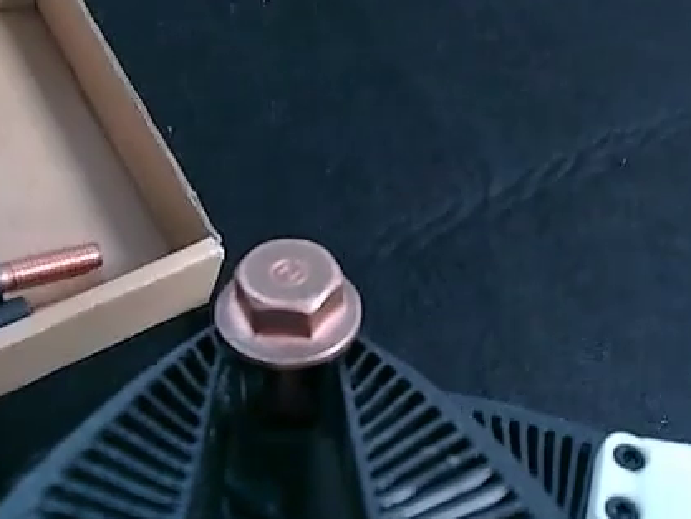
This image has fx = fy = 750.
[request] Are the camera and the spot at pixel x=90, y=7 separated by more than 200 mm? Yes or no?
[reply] yes
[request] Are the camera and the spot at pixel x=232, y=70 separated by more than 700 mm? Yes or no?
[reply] no
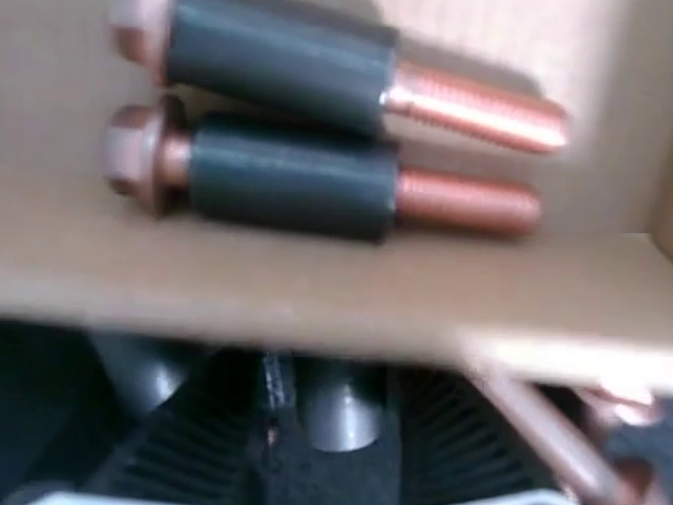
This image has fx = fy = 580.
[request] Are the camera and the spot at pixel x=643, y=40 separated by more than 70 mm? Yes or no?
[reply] yes
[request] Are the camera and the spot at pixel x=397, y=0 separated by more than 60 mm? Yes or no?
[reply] yes
